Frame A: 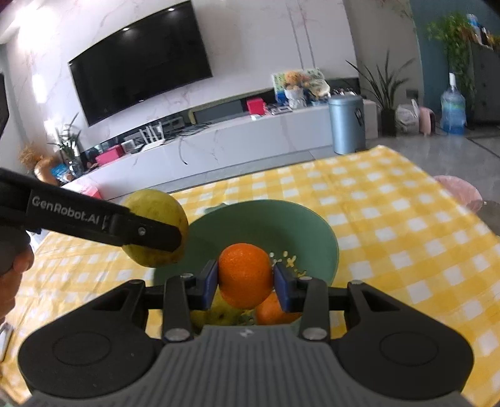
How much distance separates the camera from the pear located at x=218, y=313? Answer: About 20.7 cm.
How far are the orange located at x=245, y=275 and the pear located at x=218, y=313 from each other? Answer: About 11.0 cm.
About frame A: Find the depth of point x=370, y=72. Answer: About 158.5 cm.
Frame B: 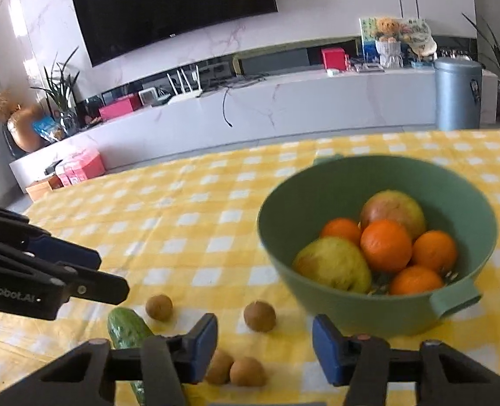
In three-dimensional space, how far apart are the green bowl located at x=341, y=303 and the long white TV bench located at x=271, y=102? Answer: About 161.1 cm.
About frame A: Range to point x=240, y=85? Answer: About 167.1 cm.
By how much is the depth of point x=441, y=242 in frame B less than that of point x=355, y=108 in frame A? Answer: 106.0 cm.
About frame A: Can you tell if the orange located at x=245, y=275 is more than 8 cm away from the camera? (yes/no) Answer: Yes.
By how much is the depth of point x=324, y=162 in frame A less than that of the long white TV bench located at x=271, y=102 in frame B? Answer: 113.9 cm.
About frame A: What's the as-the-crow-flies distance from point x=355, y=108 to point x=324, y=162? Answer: About 103.4 cm.
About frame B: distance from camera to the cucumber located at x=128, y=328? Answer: About 25.0 cm.
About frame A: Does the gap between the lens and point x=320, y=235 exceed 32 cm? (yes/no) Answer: No.
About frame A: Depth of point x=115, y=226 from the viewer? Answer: About 10.0 cm.
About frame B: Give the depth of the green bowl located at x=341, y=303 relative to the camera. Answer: About 18.4 cm.
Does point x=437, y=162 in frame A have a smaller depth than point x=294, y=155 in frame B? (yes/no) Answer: No.
